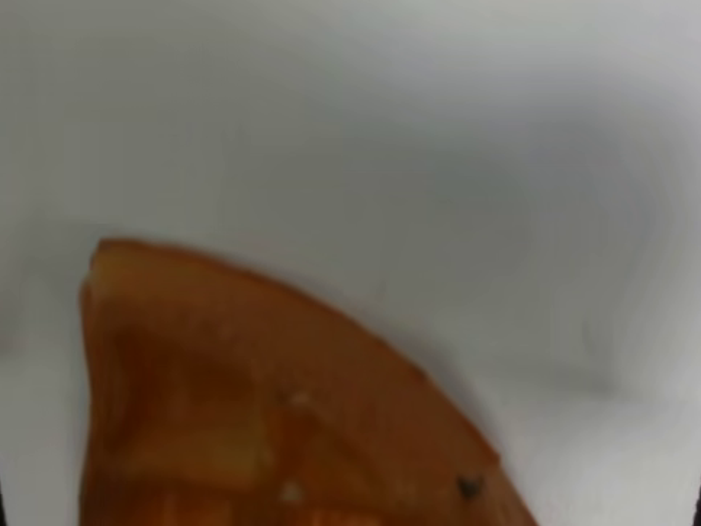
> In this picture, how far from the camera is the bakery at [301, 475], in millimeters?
about 117 mm
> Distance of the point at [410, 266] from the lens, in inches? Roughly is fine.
about 6 in
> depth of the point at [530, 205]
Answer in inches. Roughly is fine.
about 5 in
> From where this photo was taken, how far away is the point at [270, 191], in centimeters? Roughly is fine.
about 14 cm
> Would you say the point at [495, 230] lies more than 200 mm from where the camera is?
nope
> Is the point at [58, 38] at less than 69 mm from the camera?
nope
